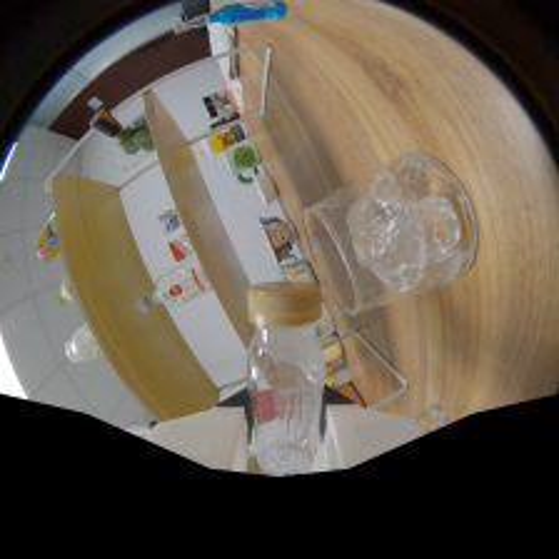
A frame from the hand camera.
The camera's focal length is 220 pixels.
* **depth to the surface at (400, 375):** 258 mm
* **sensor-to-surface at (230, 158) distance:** 542 mm
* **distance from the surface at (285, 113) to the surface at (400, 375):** 406 mm
